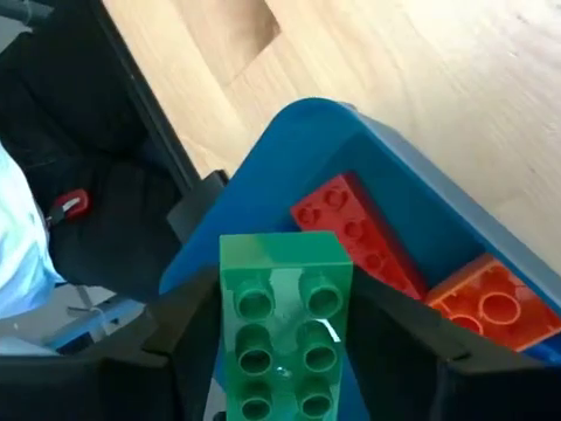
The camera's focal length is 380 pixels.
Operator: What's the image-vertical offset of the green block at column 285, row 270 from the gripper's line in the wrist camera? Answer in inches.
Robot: About 0.5 inches up.
